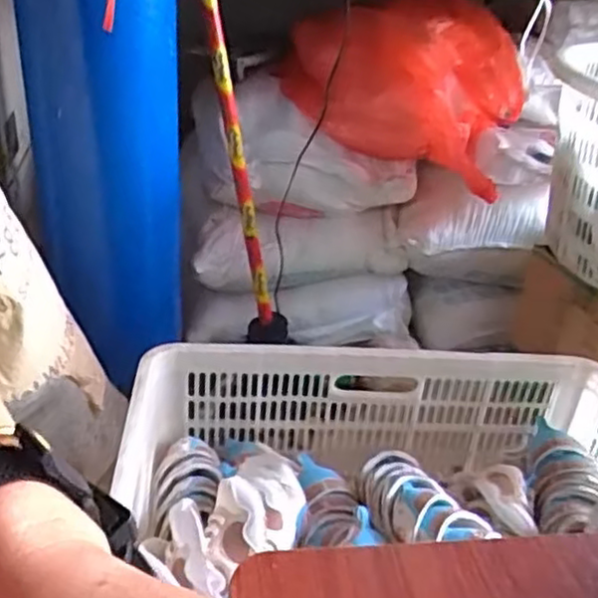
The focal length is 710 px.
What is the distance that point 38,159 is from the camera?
46.23 inches

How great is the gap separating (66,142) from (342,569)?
977 mm

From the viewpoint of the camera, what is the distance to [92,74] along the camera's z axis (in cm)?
107.9

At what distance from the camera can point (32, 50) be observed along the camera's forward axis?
1104 mm

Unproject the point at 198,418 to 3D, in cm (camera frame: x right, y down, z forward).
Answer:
(-13.5, 16.1, 95.5)

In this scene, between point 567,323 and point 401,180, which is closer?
point 567,323

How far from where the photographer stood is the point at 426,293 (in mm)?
1481

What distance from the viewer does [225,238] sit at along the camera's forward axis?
4.277ft

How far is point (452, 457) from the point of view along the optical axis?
1.010m

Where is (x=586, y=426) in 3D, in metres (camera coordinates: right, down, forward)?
(0.378, 0.168, 0.925)

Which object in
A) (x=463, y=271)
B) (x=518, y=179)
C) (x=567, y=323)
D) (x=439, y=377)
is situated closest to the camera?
(x=439, y=377)

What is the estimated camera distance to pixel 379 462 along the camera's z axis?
0.916 metres

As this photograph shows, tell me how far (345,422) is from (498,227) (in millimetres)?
606

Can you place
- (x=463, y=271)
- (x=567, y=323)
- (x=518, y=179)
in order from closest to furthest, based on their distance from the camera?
(x=567, y=323) → (x=518, y=179) → (x=463, y=271)

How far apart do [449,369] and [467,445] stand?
139 mm

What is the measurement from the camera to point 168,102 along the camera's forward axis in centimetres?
114.8

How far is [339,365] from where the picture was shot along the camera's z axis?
3.021 ft

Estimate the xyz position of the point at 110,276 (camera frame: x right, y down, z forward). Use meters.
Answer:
(-0.336, -0.041, 1.271)

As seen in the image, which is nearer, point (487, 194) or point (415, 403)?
point (415, 403)

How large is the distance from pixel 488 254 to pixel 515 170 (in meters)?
0.181

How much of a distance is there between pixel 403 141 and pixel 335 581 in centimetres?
101.1

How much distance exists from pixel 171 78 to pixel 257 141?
26.1 centimetres

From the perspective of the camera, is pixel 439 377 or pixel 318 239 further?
pixel 318 239
